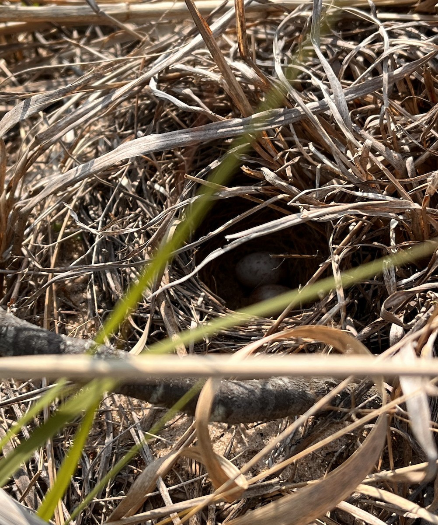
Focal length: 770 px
Query: What's the depth of the white speckled egg at column 259, row 269 in this frame?
a. 70.8 centimetres
b. 107.4 centimetres
c. 46.6 centimetres
d. 30.7 centimetres
Result: d
Query: The spot at pixel column 284, row 402 and the nest cup: which of them is farther from the lens?
a. the spot at pixel column 284, row 402
b. the nest cup
Result: b
Query: How far from the camera would you say the spot at pixel column 117, row 5 is?
a. 27.7 centimetres
b. 86.6 centimetres
c. 153.1 centimetres
d. 49.0 centimetres
Result: a
Query: Along the viewing direction, how far away is the spot at pixel column 265, row 270?
a. 18.1 centimetres
b. 10.8 centimetres
c. 30.5 centimetres
Result: c
Query: How far is the spot at pixel column 46, row 233 from where the picture was taken?
a. 25.2 centimetres
b. 12.8 centimetres
Result: a
